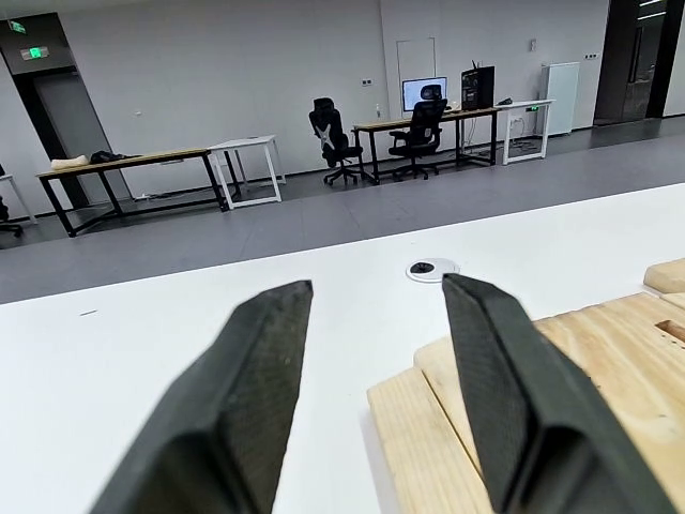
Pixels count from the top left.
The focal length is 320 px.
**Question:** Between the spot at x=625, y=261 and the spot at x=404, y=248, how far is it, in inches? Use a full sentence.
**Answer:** The vector from the spot at x=404, y=248 to the spot at x=625, y=261 has a length of 10.0 in.

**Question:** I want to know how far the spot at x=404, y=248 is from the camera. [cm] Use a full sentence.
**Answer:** The range from the camera to the spot at x=404, y=248 is 46.3 cm.

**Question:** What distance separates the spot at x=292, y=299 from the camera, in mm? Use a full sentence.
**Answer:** In camera coordinates, the spot at x=292, y=299 has a depth of 82 mm.

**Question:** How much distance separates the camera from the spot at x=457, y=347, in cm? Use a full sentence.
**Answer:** From where the picture was taken, the spot at x=457, y=347 is about 8.7 cm away.

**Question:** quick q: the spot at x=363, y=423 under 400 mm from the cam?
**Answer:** Yes

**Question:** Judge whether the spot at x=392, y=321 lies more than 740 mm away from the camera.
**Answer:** No

